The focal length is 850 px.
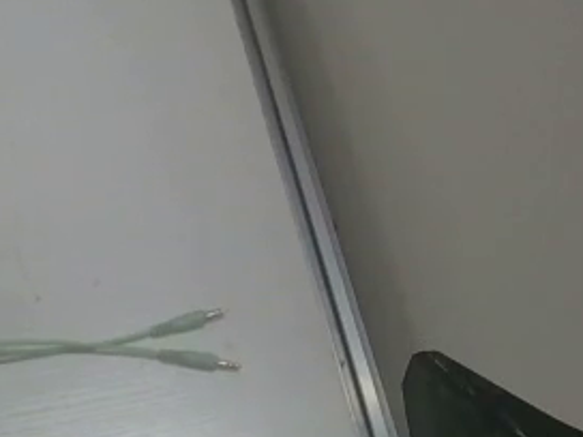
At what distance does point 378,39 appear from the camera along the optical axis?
57.7 centimetres

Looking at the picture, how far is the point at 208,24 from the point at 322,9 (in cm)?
8.5

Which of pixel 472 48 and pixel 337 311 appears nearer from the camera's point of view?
pixel 472 48

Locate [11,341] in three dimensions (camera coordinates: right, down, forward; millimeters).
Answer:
(-165, 73, 482)

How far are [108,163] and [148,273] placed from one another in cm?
8.3

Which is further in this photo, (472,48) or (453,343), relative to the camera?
(453,343)

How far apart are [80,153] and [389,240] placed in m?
0.216

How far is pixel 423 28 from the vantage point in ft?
1.738

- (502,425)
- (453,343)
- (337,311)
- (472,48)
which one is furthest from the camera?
(337,311)

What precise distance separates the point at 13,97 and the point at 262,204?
184 millimetres

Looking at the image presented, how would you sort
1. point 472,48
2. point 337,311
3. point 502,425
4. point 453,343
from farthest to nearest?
point 337,311 > point 453,343 > point 472,48 > point 502,425

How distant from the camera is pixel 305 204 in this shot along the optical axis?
0.607 metres

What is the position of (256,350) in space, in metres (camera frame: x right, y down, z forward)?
(-0.023, 0.082, 0.528)

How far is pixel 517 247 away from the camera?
0.468 meters

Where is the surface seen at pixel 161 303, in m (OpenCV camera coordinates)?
(-0.082, 0.053, 0.524)

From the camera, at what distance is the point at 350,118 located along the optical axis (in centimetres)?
61.9

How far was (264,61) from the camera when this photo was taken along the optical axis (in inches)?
25.82

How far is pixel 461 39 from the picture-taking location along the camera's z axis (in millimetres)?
495

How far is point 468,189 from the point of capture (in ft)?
1.652

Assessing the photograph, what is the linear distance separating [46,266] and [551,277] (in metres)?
0.290

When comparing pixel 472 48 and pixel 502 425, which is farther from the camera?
pixel 472 48

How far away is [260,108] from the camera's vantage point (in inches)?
24.47

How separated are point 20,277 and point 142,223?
8.7cm
